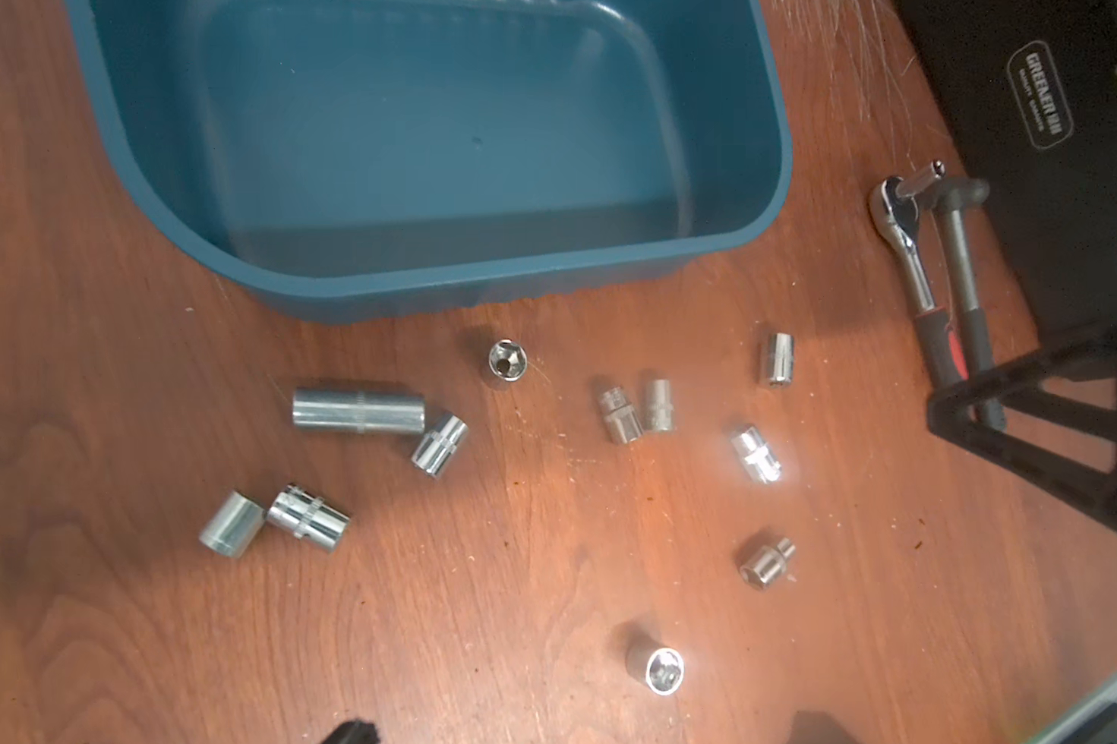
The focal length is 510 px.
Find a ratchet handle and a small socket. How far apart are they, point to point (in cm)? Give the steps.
Ratchet handle: at (931, 324), depth ≈ 33.1 cm
Small socket: at (617, 409), depth ≈ 24.4 cm
Gap across the image ≈ 21.6 cm
Depth gap = 33.1 - 24.4 = 8.7 cm
Straight-line distance = √(gap across the image² + depth gap²) = √(21.6² + 8.7²) = 23.3 cm
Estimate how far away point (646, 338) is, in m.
0.269
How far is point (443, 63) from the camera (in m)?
0.240
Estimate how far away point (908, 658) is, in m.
0.314
